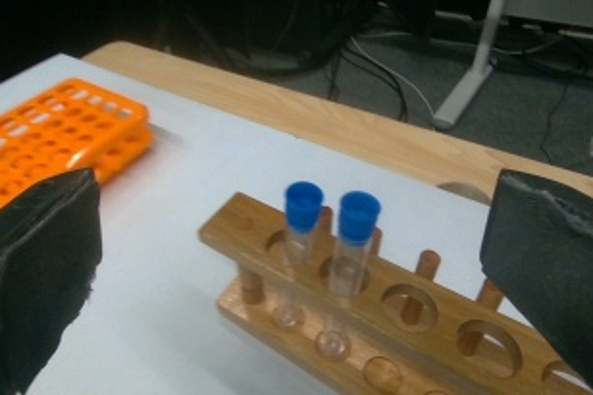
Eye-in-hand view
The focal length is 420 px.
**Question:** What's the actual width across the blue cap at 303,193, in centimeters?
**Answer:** 1.4 cm

